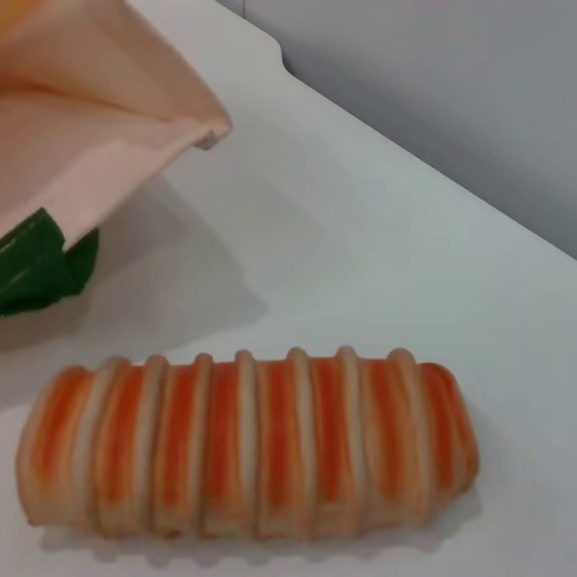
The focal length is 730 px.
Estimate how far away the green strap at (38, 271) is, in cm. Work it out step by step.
True span ≈ 3.4 cm
Edge pixels: (10, 232), (59, 300)
Span in pixels = √((59 - 10)² + (300 - 232)²) = 84 px
Depth = focal length × true span / span in pixels = 730 × 3.4 / 84 = 29.5 cm
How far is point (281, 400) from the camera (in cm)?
24.9
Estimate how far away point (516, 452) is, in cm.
28.9
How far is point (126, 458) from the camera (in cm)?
23.3
